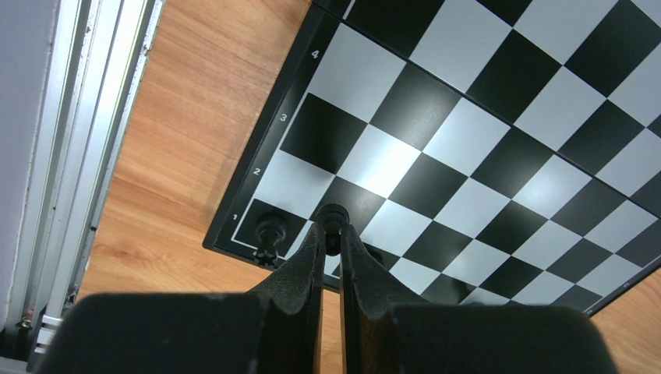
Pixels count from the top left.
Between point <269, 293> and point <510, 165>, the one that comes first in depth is point <269, 293>.
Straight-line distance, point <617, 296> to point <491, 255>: one hundred sixteen millimetres.
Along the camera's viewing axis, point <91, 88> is one hundred ninety-four millimetres out.
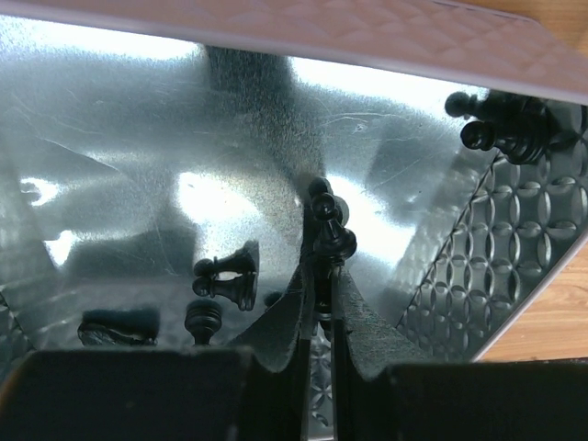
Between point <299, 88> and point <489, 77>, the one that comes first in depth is point <489, 77>.
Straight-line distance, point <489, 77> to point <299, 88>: fifty-nine millimetres.
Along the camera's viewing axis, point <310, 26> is sixty-four millimetres out.
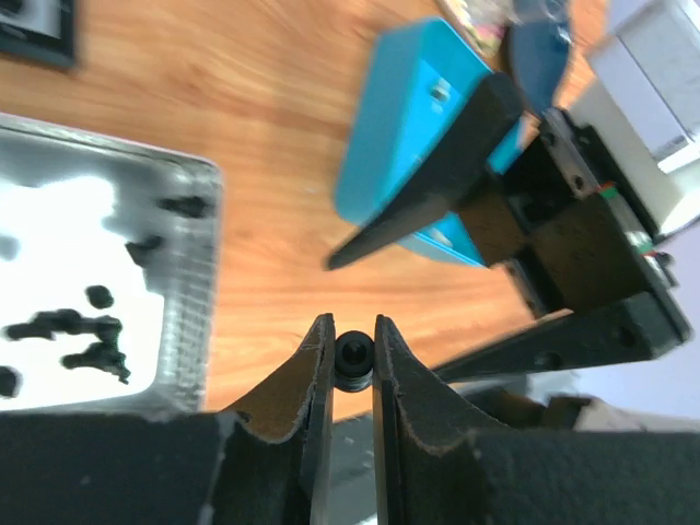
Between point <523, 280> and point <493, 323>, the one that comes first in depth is point <523, 280>.
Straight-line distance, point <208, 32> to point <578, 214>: two hundred seventy-four millimetres.
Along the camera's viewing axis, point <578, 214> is one hundred seventy-three millimetres out.
